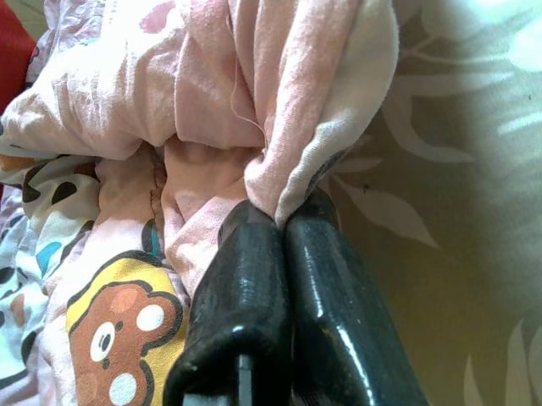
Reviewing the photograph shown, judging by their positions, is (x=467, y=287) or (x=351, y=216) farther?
(x=351, y=216)

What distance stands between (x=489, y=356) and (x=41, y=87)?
9.48 inches

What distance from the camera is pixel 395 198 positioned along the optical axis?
4.61 inches

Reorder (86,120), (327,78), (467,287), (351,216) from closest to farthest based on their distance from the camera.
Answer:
(327,78), (467,287), (351,216), (86,120)

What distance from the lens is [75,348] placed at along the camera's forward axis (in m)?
0.123

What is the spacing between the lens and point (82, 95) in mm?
156

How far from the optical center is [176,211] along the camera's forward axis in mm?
146

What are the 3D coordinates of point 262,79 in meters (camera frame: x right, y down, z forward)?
(-0.002, -0.030, 0.082)

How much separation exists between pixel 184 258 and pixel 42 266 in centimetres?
12.3

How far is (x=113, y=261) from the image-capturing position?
140 millimetres

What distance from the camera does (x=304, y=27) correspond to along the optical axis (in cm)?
6.5

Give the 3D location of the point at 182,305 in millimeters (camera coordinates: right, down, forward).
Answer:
(-31, 37, 120)

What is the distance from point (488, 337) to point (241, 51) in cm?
10.9

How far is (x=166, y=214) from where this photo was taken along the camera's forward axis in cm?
14.9

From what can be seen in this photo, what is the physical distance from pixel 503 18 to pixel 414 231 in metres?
0.079

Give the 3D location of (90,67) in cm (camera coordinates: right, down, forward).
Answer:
(-8.2, -6.1, 15.3)

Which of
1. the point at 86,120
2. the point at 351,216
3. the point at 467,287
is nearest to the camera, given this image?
the point at 467,287

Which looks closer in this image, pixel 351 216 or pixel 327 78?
pixel 327 78

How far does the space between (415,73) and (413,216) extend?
0.055 m

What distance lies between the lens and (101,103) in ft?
0.472

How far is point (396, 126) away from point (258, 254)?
8.6 cm

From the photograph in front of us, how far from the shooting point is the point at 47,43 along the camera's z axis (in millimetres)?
602
